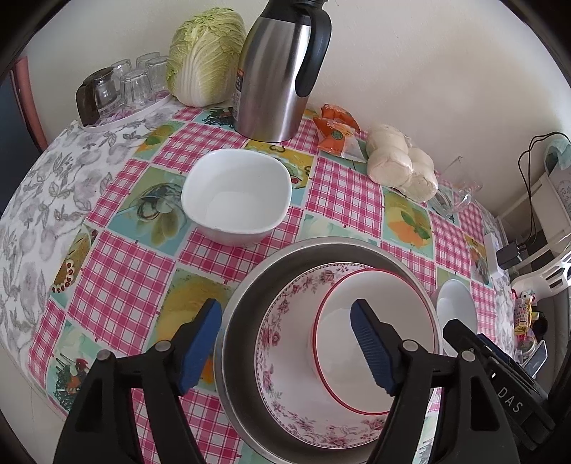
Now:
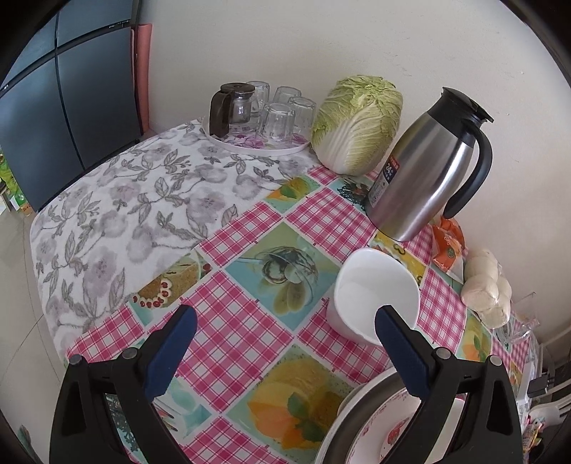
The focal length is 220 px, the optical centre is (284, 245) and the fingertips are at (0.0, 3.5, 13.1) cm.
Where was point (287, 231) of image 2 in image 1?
[155, 172]
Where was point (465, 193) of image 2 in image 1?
[310, 64]
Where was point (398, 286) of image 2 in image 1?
[264, 175]
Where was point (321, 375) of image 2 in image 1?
[214, 291]
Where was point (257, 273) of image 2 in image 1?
[133, 218]
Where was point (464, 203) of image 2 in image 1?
[314, 77]
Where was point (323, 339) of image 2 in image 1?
[205, 254]
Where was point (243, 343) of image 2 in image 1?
[134, 285]
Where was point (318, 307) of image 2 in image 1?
[193, 226]
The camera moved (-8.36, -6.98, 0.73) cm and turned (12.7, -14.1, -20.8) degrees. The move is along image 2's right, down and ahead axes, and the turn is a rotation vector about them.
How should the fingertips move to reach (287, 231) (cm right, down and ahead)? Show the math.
Match in image 1: (155, 172)
Lens distortion: too large to triangulate
Estimated depth ≈ 31.6 cm
Right of the camera = (x - centre x) · depth / focal length = (287 - 284) · 31.6 / 220 = 0.4 cm
Down from the camera = (y - centre y) · depth / focal length = (231 - 245) · 31.6 / 220 = -2.0 cm
From the fingertips = (right, down, depth) - fingertips = (0.4, -2.0, 31.6) - (0.0, 3.5, 13.1) = (0.4, -5.5, 18.5) cm
Would the fingertips close on that exact spot? no
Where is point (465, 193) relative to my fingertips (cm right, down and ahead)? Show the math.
Match in image 1: (310, 64)
Lens distortion: too large to triangulate
Estimated depth ≈ 19.9 cm
Right of the camera ≈ 22.7 cm
Down from the camera ≈ -6.5 cm
From the fingertips = (right, down, depth) - fingertips = (22.7, -6.5, 19.9) - (0.0, 3.5, 13.1) = (22.7, -10.0, 6.8) cm
Would the fingertips close on that exact spot? no
